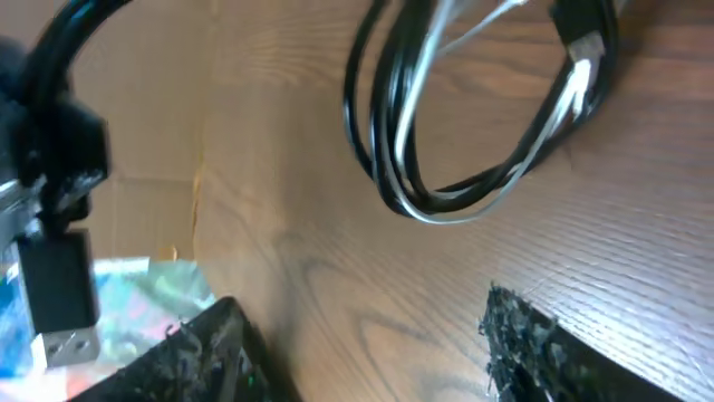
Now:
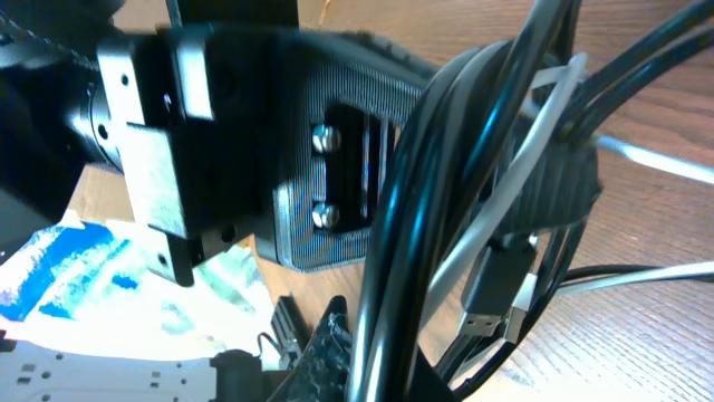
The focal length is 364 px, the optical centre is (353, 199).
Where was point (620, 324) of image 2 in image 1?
[488, 263]
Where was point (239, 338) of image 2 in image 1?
hidden
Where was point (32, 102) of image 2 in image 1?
out of view
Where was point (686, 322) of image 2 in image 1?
[535, 248]
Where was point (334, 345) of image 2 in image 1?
on the gripper
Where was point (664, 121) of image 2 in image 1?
[494, 54]
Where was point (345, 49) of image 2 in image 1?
moved
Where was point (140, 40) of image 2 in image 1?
moved
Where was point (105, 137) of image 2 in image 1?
out of view
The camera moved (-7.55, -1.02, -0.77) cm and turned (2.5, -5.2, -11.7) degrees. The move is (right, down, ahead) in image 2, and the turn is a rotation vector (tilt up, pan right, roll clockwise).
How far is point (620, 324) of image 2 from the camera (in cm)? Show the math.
In image 1: (488, 263)
Lens distortion: small
Without the rotation = (488, 263) rotated by (-2.5, 5.2, 11.7) degrees = (510, 313)
Disparity in x = 510 − 620 = -110 px
Pixels from centre = 510 − 353 = 157 px
Depth = (focal length × move right − pixels from centre × move ahead) / disparity = (364 × (-7.55) − 157 × (-0.77)) / (-110) = (-2748.2 − (-120.89)) / (-110) = -2627.31 / (-110) = 23.9 cm
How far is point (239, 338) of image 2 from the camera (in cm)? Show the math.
In image 1: hidden, so can't triangulate
Depth by eye ≈ 112.7 cm
